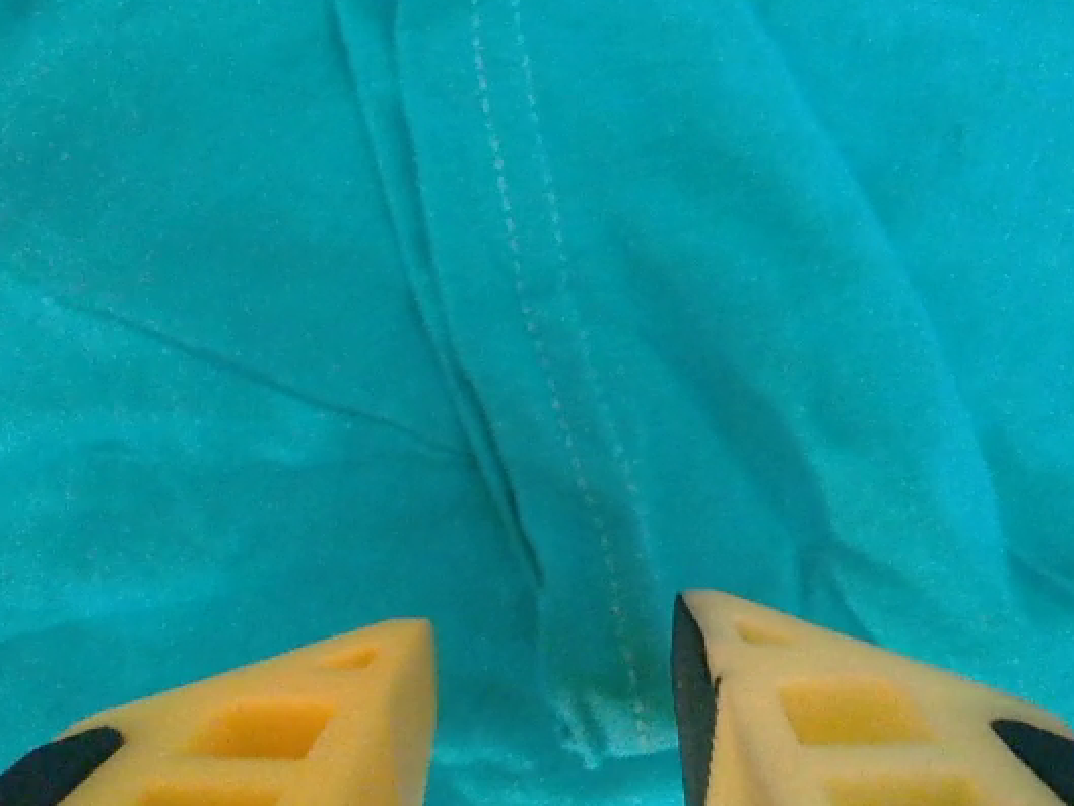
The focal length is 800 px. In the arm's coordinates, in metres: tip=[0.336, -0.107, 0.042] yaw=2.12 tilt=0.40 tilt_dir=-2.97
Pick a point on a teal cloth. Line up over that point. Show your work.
Teal cloth: at (500, 246)
Spot straight below the gripper: (533, 576)
Offset right in the image ≈ -0.003 m
Offset up in the image ≈ 0.047 m
Image right, in the arm's axes = (cos(yaw), sin(yaw)) = (cos(2.12), sin(2.12)) = (-0.522, 0.853)
Image up, in the arm's axes = (-sin(yaw), cos(yaw)) = (-0.853, -0.522)
Move = offset right × image right + offset up × image up = -0.003 × (-0.522, 0.853) + 0.047 × (-0.853, -0.522) = (-0.039, -0.027) m
New position = tip + move = (0.336, -0.107) + (-0.039, -0.027) = (0.297, -0.134) m
Length of the move = √((-0.039)² + (-0.027)²) = 0.047 m
Already lined up (within 0.02 m)? 0.047 ≥ 0.02, so no
